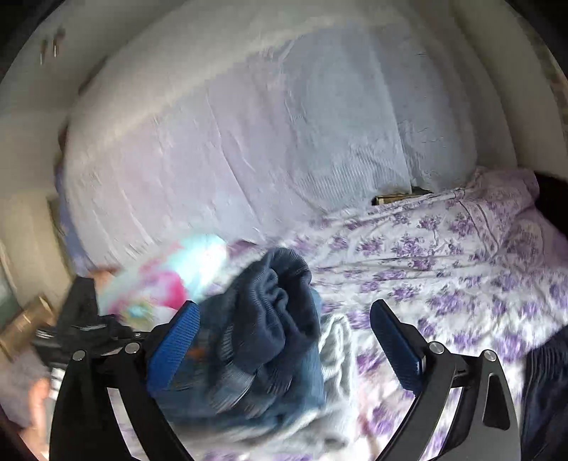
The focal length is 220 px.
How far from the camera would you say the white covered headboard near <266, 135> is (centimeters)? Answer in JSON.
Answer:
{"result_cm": 59.6}
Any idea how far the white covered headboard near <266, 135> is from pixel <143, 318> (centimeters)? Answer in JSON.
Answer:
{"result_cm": 59.2}
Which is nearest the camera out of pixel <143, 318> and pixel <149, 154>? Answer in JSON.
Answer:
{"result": "pixel <143, 318>"}
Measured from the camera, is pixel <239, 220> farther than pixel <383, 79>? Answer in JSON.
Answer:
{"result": true}
